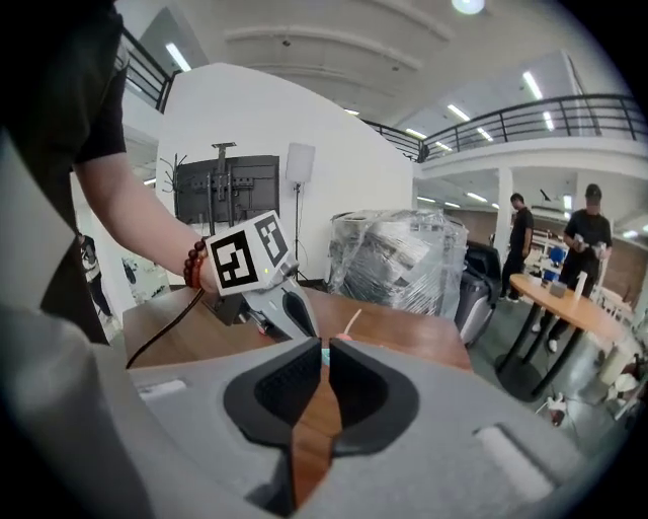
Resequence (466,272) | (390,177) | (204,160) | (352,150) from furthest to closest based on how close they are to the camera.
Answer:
(390,177), (352,150), (204,160), (466,272)

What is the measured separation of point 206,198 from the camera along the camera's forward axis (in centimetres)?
125.6

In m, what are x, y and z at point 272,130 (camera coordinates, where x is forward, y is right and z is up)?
(1.363, -0.584, 1.457)

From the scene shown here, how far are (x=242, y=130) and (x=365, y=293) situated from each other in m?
1.98

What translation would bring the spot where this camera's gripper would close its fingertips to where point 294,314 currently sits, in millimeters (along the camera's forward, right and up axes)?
(121, -41, -30)

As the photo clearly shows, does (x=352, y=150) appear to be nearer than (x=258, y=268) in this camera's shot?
No

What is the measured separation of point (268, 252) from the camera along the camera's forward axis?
15.4cm

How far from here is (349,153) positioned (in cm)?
174.9

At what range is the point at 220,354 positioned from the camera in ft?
0.88

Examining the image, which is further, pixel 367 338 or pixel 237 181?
pixel 237 181

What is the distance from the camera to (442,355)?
272 mm

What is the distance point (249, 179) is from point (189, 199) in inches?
26.45

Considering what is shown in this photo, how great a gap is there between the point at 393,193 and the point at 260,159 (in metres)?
1.88

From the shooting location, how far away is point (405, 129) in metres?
3.46

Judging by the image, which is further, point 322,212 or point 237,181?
point 322,212

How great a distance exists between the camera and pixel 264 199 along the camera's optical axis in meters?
1.46

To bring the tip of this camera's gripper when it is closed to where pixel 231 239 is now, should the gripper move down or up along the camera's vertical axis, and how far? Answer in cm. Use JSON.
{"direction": "up", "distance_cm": 7.3}

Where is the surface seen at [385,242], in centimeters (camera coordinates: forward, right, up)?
(56.4, 22.9, 6.9)

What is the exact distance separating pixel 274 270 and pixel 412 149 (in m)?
5.42

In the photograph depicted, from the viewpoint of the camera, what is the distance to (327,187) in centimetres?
174.9

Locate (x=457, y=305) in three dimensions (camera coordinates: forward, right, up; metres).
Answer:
(0.720, 0.772, -0.262)

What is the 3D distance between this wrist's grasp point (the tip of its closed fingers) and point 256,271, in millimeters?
76

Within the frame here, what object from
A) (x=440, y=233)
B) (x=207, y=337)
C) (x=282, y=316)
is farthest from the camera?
(x=440, y=233)

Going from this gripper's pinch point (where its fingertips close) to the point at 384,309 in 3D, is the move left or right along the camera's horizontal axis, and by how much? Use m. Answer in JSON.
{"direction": "right", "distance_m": 0.198}

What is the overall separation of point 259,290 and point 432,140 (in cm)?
555.9

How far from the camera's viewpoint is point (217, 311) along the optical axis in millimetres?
173

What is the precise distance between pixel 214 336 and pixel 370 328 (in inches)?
16.01
